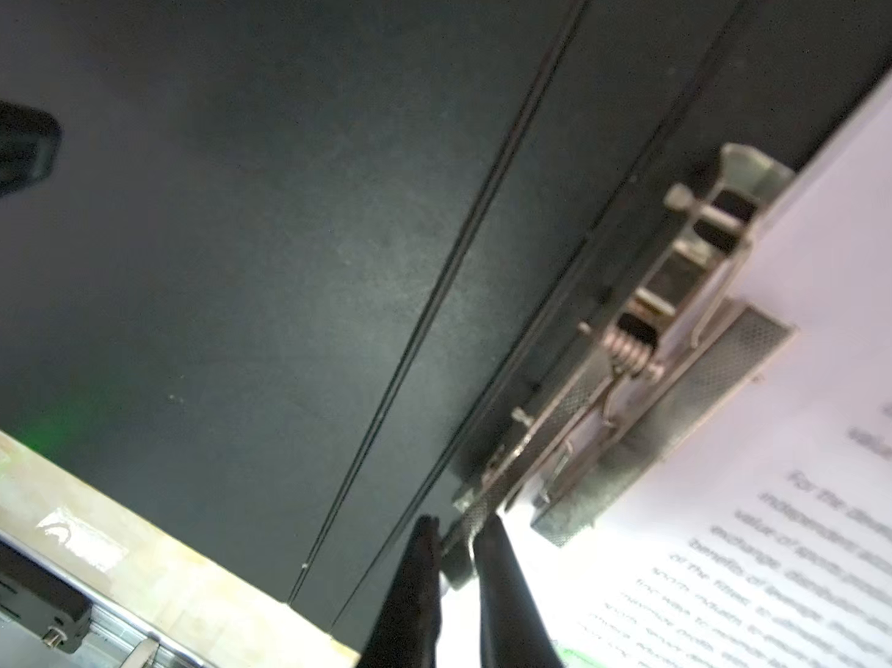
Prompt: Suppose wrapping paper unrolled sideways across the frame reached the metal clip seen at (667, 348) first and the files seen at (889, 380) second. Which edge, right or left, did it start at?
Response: left

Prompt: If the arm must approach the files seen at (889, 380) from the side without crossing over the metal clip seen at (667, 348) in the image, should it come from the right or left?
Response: right

